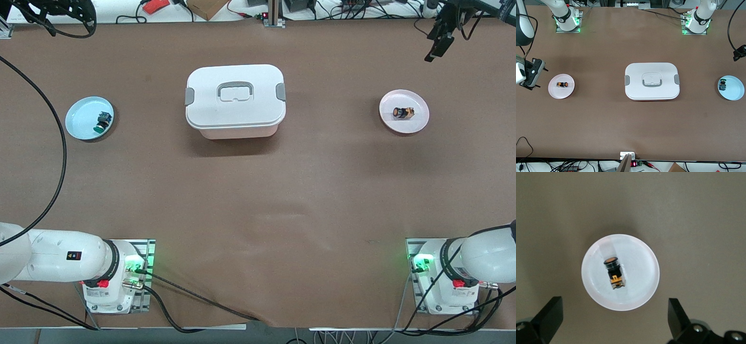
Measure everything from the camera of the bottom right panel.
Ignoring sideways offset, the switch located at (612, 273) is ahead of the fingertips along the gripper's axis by 238 millimeters.
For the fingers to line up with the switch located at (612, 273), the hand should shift 23 millimeters to the left.
